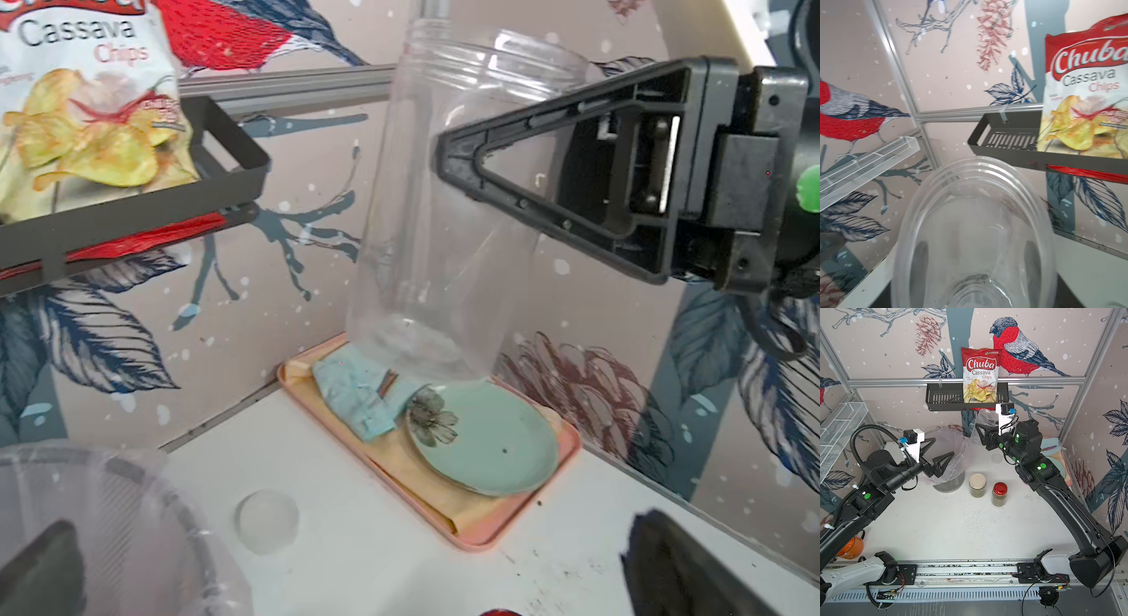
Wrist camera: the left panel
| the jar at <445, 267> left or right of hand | Right |
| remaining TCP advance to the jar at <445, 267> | 0.116 m |
